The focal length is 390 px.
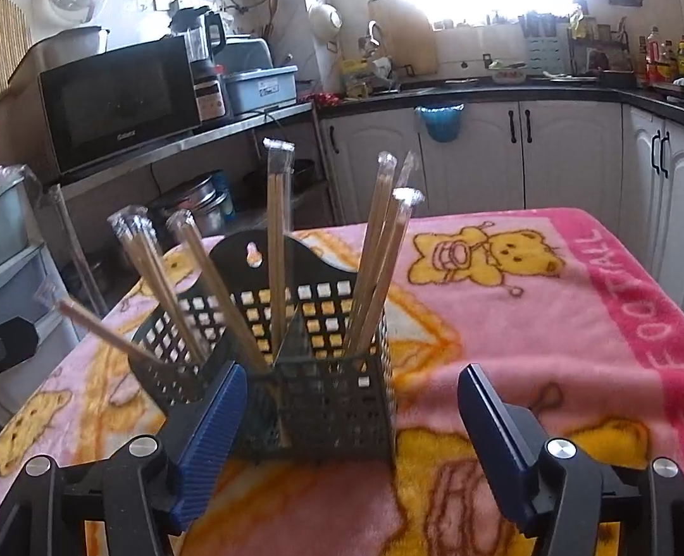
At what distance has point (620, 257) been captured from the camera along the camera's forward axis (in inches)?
16.43

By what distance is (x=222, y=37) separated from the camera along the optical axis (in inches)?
42.35

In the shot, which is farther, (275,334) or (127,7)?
(127,7)

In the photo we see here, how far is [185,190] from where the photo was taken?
42.91 inches

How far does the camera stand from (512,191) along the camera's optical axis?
1.41 metres

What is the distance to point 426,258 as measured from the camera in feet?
1.74

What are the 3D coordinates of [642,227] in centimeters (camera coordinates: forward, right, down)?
(97.9, 97.7, -16.2)

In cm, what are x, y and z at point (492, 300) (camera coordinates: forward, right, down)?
(41.1, 16.8, 2.5)

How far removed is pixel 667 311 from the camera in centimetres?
30.4

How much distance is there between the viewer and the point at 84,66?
0.65 meters

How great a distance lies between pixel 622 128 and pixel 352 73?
1359mm

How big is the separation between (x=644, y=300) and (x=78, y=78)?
1.11 m

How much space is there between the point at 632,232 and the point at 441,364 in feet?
4.04

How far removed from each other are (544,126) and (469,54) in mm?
739

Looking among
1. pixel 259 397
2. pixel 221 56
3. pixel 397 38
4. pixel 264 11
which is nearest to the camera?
pixel 259 397

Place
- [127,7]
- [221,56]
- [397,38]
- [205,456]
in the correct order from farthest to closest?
[397,38], [221,56], [127,7], [205,456]

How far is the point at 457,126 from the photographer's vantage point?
1320 mm

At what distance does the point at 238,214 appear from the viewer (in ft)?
4.65

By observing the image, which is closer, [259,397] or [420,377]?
[259,397]

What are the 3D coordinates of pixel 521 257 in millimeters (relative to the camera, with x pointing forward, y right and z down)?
(479, 238, -27)

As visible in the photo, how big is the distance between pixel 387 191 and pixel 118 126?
32.64 inches

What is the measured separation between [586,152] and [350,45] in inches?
53.68

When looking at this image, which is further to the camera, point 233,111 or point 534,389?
point 233,111
